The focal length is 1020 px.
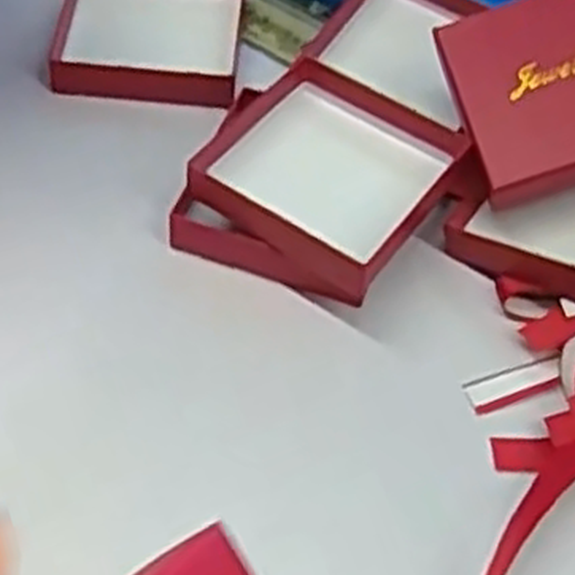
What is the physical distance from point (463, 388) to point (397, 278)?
0.197ft

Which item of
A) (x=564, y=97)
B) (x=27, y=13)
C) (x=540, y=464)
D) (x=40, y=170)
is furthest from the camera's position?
(x=27, y=13)

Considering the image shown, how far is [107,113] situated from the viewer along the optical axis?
51.0 cm

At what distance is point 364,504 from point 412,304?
0.308 ft

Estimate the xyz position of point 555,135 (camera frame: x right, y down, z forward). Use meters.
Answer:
(0.116, -0.066, 0.435)

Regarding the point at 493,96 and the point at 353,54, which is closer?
the point at 493,96

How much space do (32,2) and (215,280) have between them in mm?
199

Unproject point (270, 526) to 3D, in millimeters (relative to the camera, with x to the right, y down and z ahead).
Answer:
(-6, 92, 397)

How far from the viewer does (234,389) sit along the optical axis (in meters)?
0.428

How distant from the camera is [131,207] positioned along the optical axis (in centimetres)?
47.0

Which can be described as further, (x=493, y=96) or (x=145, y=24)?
(x=145, y=24)

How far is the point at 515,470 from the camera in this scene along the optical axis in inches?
15.68

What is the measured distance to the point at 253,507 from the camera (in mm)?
402

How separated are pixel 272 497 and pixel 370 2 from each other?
0.277 m

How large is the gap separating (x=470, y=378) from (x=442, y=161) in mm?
96

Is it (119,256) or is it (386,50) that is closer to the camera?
(119,256)

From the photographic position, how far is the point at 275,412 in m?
0.422

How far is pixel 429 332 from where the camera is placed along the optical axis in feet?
1.436

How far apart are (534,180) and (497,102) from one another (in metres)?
0.039

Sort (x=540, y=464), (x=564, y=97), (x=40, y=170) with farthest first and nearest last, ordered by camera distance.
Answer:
(x=40, y=170) → (x=564, y=97) → (x=540, y=464)

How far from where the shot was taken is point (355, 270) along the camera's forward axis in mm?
407

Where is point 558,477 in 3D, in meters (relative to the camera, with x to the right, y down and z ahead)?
(0.103, 0.072, 0.386)

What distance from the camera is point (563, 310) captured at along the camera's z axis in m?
0.435
